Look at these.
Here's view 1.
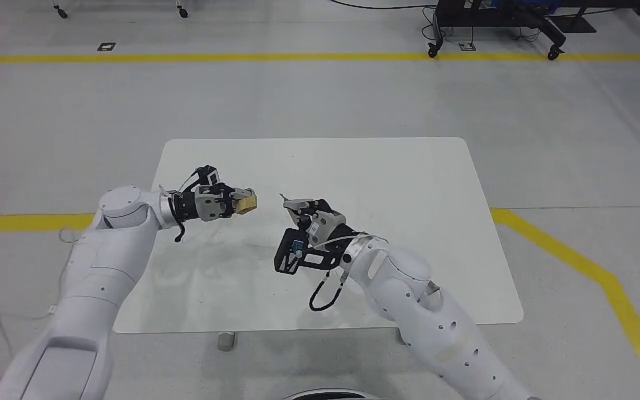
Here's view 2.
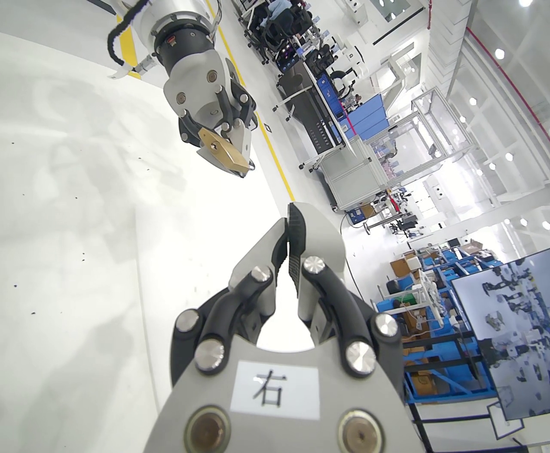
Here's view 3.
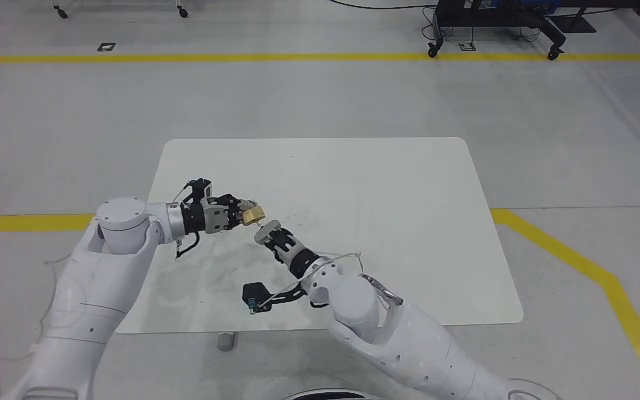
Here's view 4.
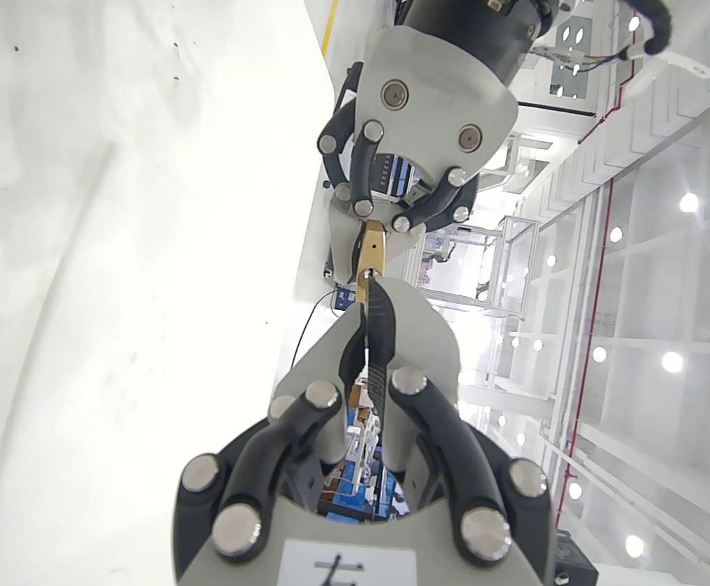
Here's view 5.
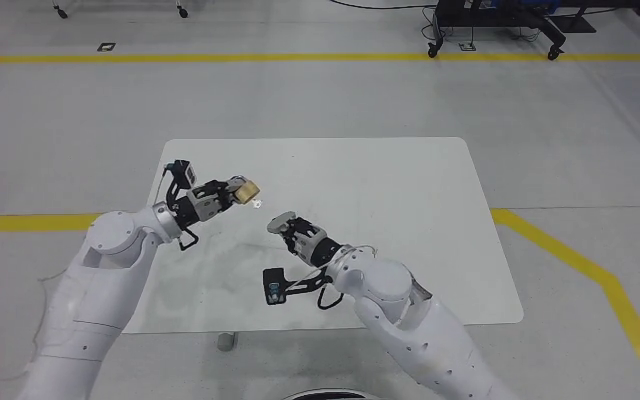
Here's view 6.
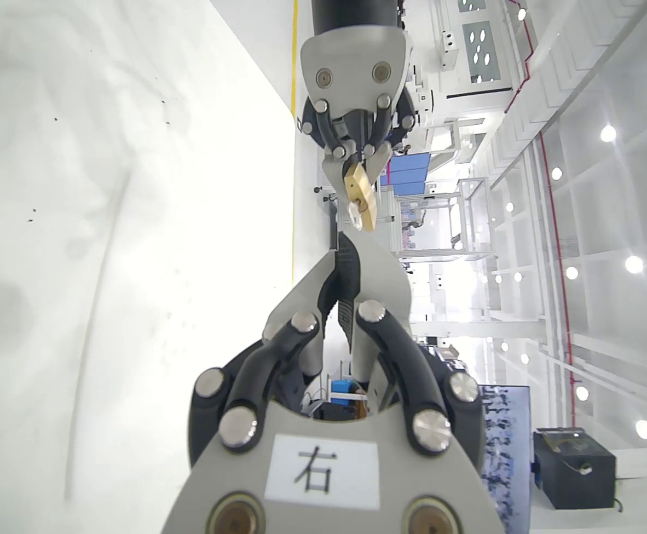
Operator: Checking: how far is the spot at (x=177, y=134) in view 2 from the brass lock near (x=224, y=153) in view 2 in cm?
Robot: approx 33.6 cm
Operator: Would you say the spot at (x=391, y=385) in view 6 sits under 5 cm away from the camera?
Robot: nope
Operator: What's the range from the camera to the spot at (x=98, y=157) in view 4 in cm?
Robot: Approximately 20.5 cm.
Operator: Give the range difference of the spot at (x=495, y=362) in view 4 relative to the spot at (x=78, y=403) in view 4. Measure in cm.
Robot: Estimated 642.4 cm.
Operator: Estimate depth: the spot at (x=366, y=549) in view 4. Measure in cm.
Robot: Around 5.4 cm.
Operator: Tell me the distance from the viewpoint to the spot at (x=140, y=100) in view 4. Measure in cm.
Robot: The depth is 22.7 cm.
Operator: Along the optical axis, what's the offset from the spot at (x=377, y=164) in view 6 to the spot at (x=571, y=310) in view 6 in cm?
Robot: Depth difference is 414.8 cm.
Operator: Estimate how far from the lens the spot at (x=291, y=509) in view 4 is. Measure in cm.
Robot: 6.1 cm from the camera.
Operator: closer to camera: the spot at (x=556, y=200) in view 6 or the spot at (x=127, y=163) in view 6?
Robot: It's the spot at (x=127, y=163) in view 6.
